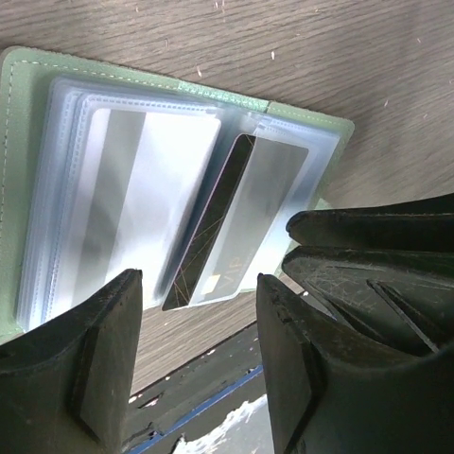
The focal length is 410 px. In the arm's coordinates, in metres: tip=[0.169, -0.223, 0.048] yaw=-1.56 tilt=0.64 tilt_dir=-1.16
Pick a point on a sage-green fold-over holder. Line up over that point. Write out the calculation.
Sage-green fold-over holder: pixel (29, 66)
Spot straight below the gripper: (165, 246)
Gap right in the picture ≈ -0.034 m
Gap up in the picture ≈ 0.073 m
Picture right, in the arm's axes = (cos(yaw), sin(yaw)) = (cos(-1.56), sin(-1.56)) = (0.011, -1.000)
Picture up, in the arm's axes = (-sin(yaw), cos(yaw)) = (1.000, 0.011)
Move = gap right × picture right + gap up × picture up = -0.034 × (0.011, -1.000) + 0.073 × (1.000, 0.011) = (0.073, 0.035) m
Goal = tip + move = (0.169, -0.223) + (0.073, 0.035) = (0.242, -0.188) m
Length of the move = √(0.073² + 0.035²) = 0.081 m
Lined up before moving (within 0.02 m)? 0.081 ≥ 0.02, so no
